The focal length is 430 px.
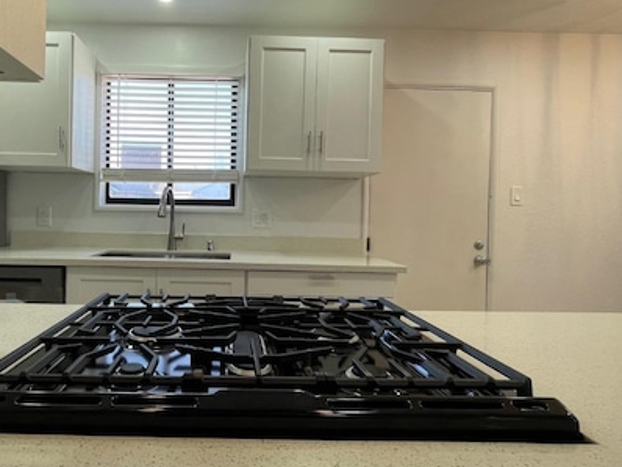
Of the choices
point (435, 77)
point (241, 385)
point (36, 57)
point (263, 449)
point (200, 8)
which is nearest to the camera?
point (263, 449)

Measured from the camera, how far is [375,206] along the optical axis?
2882mm

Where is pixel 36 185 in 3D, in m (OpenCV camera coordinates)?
(-1.72, -0.30, 2.42)

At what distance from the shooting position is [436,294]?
2.97m

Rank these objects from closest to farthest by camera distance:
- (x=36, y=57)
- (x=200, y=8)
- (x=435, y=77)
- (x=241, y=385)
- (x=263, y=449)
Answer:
(x=263, y=449), (x=241, y=385), (x=36, y=57), (x=200, y=8), (x=435, y=77)

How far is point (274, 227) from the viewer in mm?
2730

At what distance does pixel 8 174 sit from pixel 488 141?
3.05m

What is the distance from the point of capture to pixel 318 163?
242 cm

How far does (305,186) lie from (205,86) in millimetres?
904

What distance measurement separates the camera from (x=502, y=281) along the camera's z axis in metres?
3.02

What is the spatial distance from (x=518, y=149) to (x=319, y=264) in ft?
5.56

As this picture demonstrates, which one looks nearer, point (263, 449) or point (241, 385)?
point (263, 449)

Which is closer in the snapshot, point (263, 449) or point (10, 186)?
point (263, 449)

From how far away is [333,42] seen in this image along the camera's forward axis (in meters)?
2.37

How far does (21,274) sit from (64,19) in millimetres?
1602

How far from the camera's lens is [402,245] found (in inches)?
115

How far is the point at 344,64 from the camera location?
2398mm

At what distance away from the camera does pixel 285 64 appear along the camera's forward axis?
7.70ft

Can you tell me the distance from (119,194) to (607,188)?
3.15 meters

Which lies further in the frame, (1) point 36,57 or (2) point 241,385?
(1) point 36,57

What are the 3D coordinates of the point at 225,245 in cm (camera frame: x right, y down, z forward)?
(-55, 7, 265)

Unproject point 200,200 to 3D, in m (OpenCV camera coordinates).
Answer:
(-0.72, -0.21, 2.65)

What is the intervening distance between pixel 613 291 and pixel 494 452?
3.20 meters
